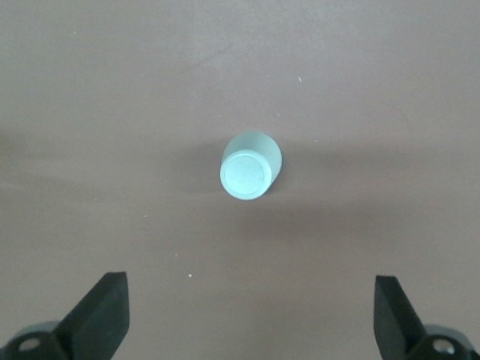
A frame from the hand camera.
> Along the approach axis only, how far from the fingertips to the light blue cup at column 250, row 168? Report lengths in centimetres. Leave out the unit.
29.3
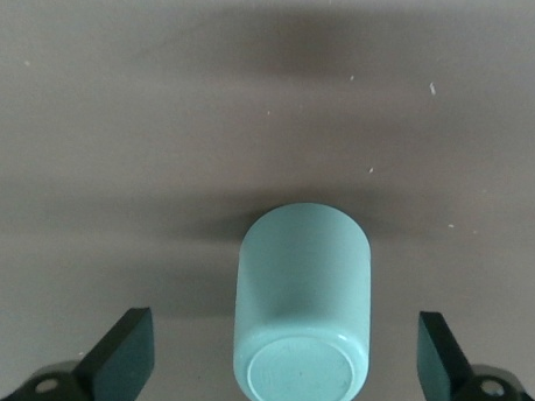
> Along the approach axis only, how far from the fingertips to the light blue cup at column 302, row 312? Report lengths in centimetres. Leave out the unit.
1.6
